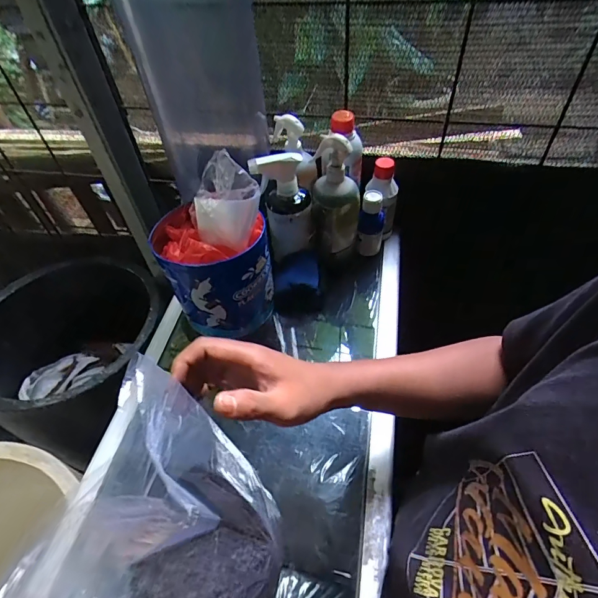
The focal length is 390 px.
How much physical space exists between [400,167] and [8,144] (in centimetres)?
82.9

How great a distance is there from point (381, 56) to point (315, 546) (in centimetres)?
67.3

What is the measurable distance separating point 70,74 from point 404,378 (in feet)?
2.088

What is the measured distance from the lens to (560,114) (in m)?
0.549

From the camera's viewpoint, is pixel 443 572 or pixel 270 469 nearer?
pixel 443 572

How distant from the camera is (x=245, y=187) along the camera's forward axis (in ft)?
1.637

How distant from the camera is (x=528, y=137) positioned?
0.578 meters

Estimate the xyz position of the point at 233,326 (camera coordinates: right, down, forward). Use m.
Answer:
(-0.098, 0.041, 0.584)

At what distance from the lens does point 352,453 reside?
613 millimetres

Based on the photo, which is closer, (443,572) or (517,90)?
(443,572)

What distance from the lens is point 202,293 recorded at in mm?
528

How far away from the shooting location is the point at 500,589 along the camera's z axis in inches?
9.04

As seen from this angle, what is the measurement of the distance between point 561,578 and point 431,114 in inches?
22.50

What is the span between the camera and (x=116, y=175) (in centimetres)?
72.3

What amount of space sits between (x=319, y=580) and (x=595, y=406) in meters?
0.466

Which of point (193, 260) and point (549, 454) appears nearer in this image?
point (549, 454)

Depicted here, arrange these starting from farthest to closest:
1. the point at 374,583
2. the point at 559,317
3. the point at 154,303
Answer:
the point at 154,303
the point at 374,583
the point at 559,317

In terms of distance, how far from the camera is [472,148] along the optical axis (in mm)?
635

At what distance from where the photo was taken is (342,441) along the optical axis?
0.622 m

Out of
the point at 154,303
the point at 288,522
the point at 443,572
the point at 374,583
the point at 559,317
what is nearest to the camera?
the point at 443,572

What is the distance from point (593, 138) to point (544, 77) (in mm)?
116

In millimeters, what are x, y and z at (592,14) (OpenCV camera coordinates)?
(347, -336, 463)

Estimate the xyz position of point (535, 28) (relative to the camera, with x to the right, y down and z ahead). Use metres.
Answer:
(0.297, -0.340, 0.493)
